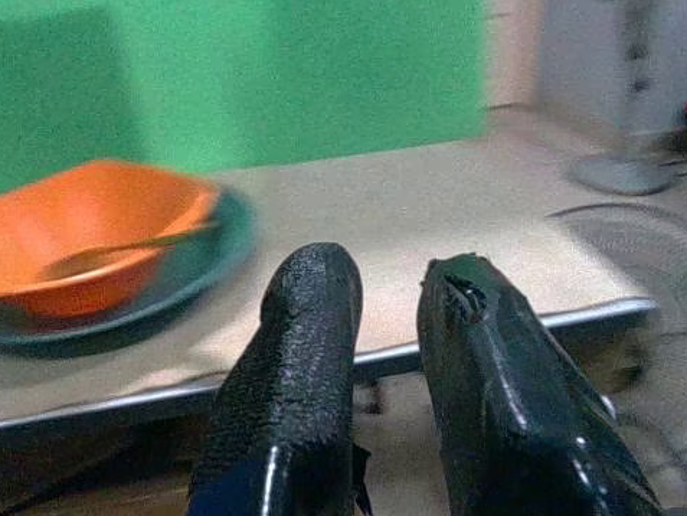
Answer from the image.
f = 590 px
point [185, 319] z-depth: 0.398 metres
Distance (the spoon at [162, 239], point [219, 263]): 0.052 metres
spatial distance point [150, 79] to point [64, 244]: 0.205 metres
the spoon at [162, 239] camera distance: 0.366 metres
